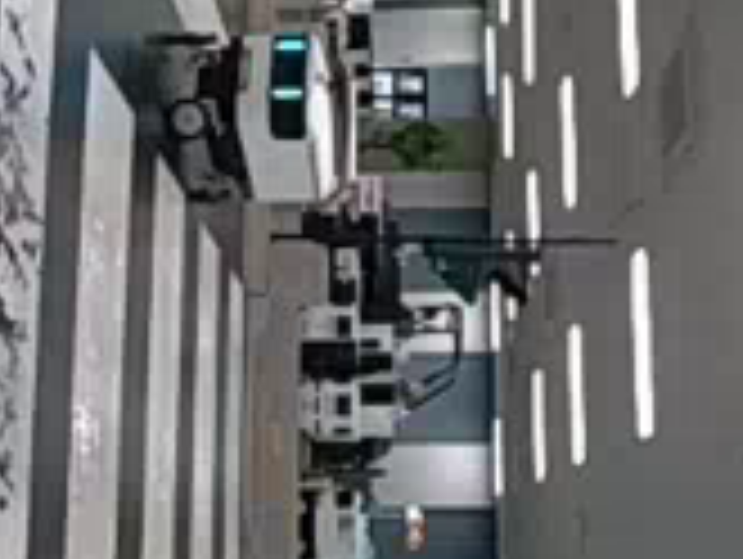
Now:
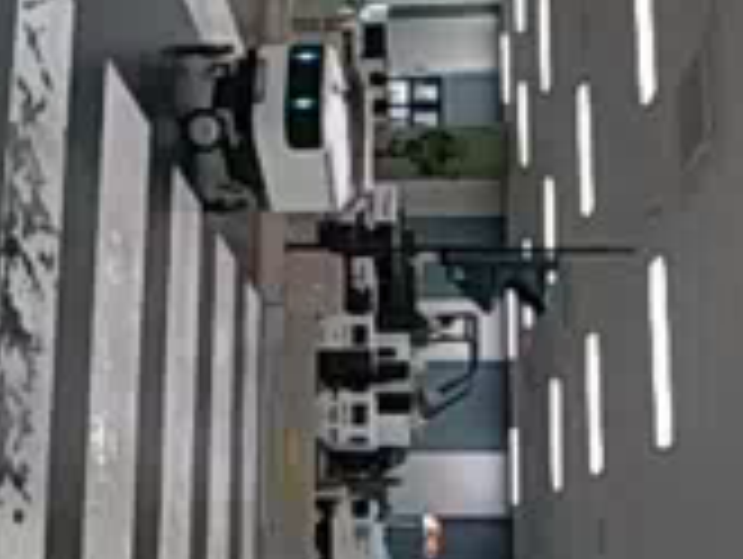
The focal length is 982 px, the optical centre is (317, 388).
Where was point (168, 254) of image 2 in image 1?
[152, 243]
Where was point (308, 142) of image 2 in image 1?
[292, 131]
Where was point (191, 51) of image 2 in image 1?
[175, 40]
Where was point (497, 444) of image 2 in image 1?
[481, 435]
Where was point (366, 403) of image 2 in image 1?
[350, 394]
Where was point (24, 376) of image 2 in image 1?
[7, 363]
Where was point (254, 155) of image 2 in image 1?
[238, 145]
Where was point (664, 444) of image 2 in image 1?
[645, 434]
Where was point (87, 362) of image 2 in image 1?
[71, 351]
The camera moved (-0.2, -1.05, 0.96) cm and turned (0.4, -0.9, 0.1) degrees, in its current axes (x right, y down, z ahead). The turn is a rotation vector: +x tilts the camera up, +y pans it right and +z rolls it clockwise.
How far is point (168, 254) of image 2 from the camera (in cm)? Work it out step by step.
Same point in image 1: (152, 243)
Lens distortion: small
Without the rotation = (152, 243) rotated by (-0.4, 0.9, -0.1) degrees = (168, 251)
Shift in y = 251 - 254 = -3 px, too small to triangulate
Depth ≈ 417.0 cm
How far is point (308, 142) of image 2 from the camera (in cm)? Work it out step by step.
Same point in image 1: (292, 131)
Lens distortion: small
Without the rotation = (292, 131) rotated by (-0.4, 0.9, -0.1) degrees = (307, 138)
Shift in y = 138 - 142 = -4 px, too small to triangulate
Depth ≈ 445.5 cm
